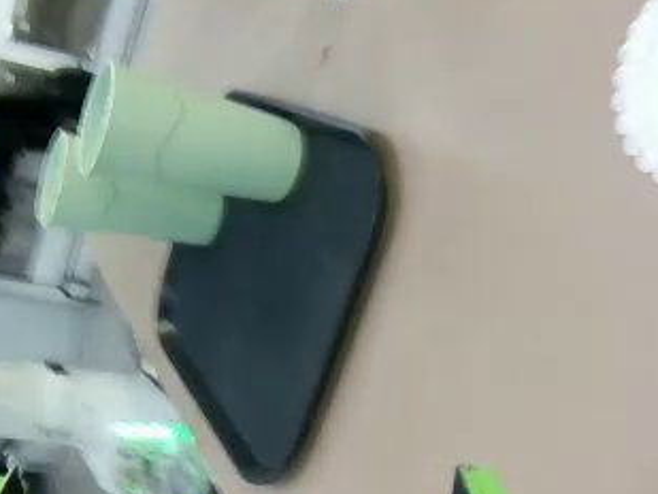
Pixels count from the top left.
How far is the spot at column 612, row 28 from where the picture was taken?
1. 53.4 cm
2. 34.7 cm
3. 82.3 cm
2
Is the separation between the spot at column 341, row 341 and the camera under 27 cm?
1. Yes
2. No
2
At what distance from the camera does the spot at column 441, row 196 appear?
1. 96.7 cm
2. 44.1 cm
2
